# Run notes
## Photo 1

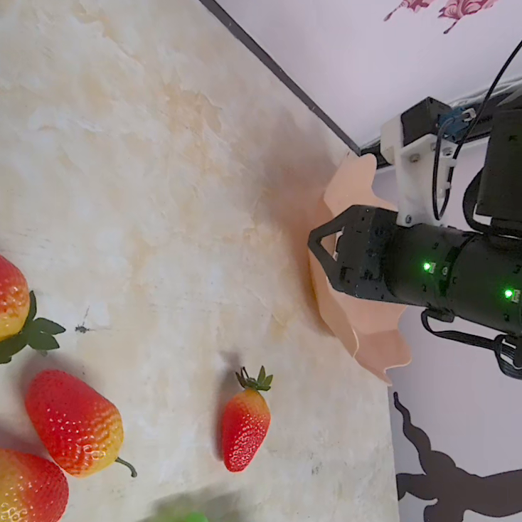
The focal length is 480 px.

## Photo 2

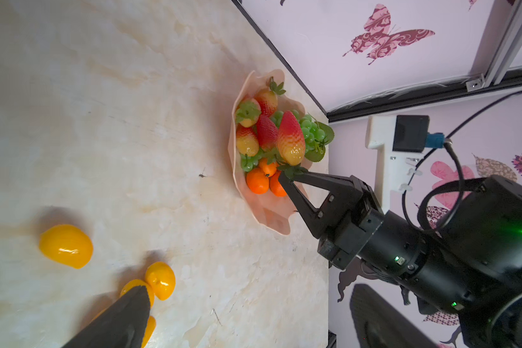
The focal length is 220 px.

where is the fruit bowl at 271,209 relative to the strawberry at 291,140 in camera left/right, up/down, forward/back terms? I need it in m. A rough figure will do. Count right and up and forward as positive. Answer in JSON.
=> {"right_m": 0.00, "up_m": -0.09, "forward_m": 0.14}
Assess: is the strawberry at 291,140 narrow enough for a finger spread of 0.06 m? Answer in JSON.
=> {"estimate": true}
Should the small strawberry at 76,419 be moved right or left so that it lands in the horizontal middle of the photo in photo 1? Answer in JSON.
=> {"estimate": "right"}
